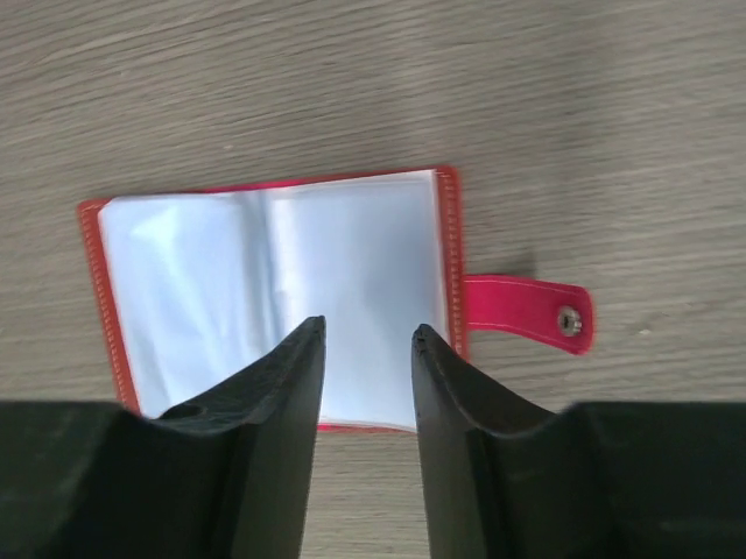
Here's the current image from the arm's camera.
1. Would shoving the red cover near (x=516, y=305) rightward bring it closer to the middle of the picture?
No
2. Compared with the right side of the image, does the left side show more or less of the red cover near (x=516, y=305)?
Less
